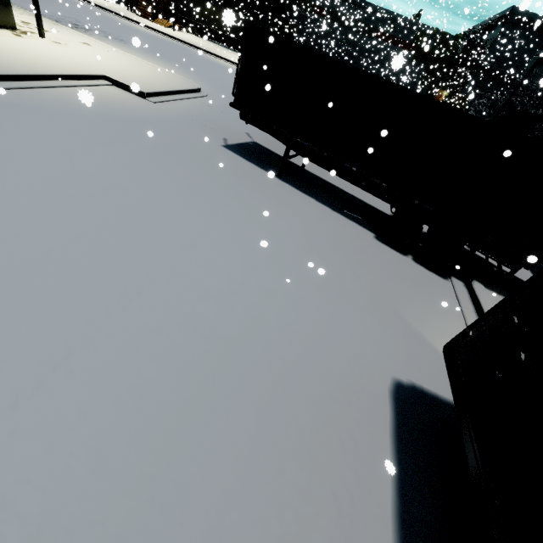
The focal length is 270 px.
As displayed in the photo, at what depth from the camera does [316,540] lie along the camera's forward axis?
2.82m

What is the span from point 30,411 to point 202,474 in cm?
195

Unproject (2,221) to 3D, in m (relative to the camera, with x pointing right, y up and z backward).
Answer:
(-4.57, 0.84, -4.60)

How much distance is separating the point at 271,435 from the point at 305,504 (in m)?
0.76

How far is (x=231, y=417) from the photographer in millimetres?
3438

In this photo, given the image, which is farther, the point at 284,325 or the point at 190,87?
the point at 190,87

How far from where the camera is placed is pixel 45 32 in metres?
13.7

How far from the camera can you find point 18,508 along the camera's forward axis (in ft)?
7.82

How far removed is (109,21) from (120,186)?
29.3 meters

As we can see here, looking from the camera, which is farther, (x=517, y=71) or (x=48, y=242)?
(x=517, y=71)

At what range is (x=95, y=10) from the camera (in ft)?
87.7

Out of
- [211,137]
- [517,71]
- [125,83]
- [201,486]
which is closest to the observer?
[201,486]

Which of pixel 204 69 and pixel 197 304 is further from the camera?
pixel 204 69

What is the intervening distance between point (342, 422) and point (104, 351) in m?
3.38

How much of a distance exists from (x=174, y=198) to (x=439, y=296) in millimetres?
7190

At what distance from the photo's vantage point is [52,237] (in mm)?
4672

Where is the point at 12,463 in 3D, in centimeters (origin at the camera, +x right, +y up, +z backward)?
(-245, -182, -257)

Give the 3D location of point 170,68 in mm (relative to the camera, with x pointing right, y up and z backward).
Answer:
(-6538, 13215, -17656)

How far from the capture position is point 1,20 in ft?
38.7

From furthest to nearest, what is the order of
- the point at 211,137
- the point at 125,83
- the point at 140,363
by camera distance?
the point at 125,83 > the point at 211,137 > the point at 140,363

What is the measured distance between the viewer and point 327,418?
12.5 feet

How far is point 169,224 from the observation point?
588cm

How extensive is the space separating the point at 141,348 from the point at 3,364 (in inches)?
56.2
